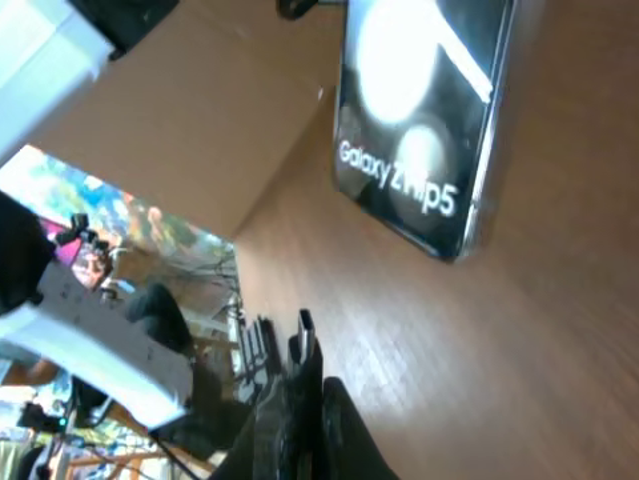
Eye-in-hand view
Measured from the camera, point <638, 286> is 30.1 cm away.
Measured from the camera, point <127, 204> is 249.1 cm away.
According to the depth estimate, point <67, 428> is 145.6 cm from the camera.
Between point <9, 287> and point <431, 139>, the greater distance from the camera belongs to point <9, 287>.
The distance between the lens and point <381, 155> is 11.7 cm.
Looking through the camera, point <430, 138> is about 9.8 cm away.
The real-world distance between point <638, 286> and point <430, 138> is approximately 28.8 cm.
